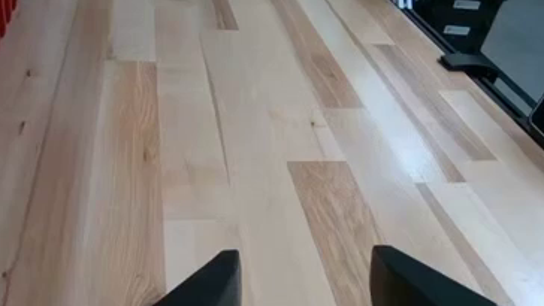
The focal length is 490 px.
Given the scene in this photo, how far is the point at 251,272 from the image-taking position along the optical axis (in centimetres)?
26.7

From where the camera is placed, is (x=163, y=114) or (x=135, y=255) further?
(x=163, y=114)

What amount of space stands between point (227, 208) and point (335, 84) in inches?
8.31

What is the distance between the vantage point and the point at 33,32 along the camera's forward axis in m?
0.461

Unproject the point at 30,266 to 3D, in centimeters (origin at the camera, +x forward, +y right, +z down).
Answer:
(24.7, -12.6, 5.9)

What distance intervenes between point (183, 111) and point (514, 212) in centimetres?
26.2

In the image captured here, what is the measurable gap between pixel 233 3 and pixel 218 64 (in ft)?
0.550

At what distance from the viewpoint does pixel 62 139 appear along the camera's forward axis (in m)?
0.336

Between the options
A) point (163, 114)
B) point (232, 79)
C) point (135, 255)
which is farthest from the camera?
point (232, 79)

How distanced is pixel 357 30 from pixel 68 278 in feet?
1.500

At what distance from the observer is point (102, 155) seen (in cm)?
32.9

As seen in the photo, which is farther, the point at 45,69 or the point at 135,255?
the point at 45,69

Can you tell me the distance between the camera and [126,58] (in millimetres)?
447

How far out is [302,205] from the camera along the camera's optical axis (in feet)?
1.051

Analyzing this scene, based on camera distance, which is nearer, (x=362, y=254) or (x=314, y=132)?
(x=362, y=254)

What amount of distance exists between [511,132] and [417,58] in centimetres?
14.9

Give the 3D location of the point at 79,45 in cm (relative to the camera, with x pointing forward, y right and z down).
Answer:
(45.2, -17.8, -9.9)

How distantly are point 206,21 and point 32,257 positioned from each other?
1.176 ft

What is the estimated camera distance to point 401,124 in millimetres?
427

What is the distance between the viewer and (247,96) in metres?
0.425

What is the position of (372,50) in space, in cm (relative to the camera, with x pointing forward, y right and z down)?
(55.2, 11.3, -11.5)

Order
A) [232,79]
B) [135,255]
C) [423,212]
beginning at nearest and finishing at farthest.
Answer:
1. [135,255]
2. [423,212]
3. [232,79]

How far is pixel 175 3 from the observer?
1.889ft
